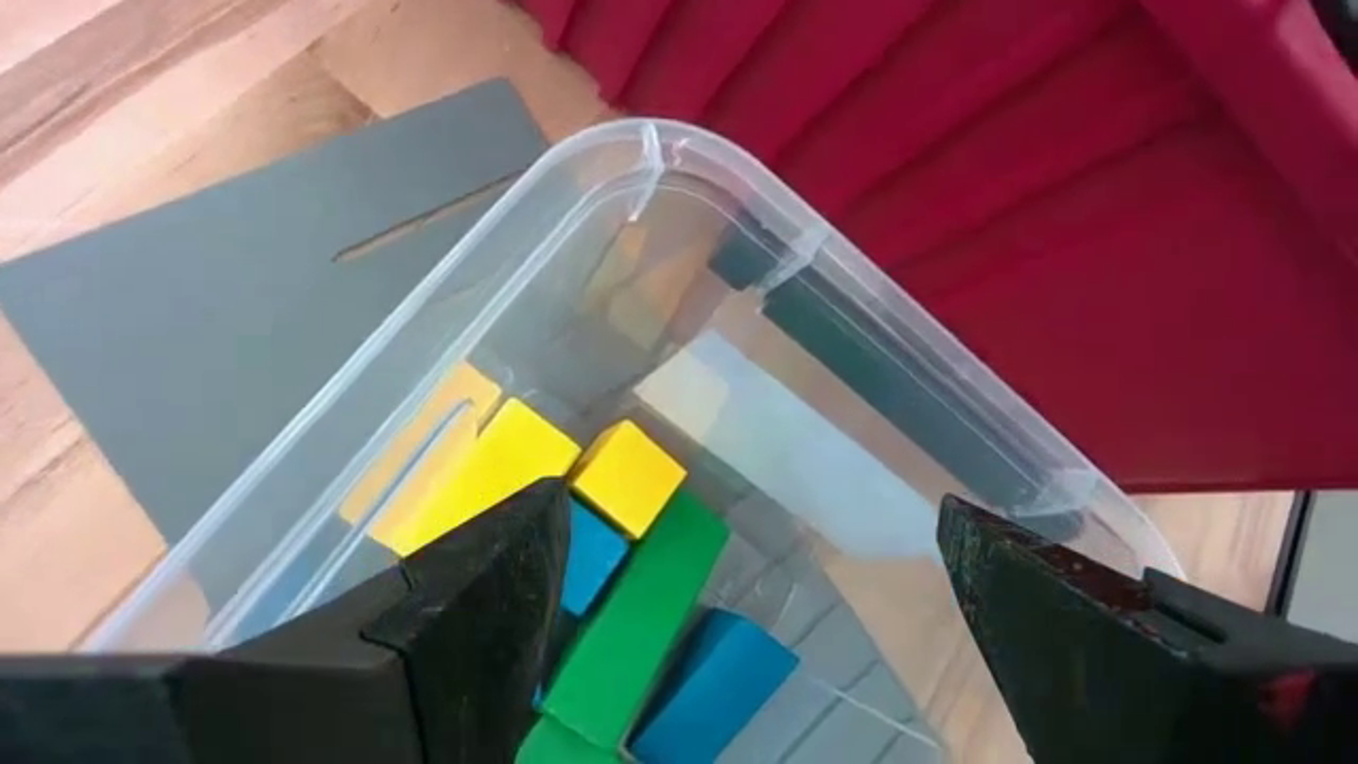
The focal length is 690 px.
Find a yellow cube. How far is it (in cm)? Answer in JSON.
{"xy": [629, 476], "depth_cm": 23.0}
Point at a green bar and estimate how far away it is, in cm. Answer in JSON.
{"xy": [650, 616], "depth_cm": 23.2}
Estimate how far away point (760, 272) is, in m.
0.152
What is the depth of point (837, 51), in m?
0.194
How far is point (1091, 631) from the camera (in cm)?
7.2
